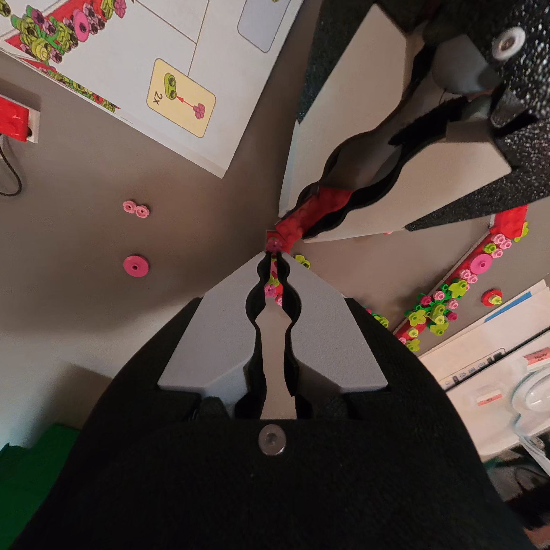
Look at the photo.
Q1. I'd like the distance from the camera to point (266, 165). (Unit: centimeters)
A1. 14.8

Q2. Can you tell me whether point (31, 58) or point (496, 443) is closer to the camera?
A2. point (31, 58)

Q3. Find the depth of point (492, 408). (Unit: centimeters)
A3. 27.0

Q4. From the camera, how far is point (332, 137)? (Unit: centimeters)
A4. 9.9

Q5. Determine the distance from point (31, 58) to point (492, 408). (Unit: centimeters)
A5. 47.3

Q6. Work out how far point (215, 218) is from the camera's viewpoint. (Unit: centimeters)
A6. 15.9

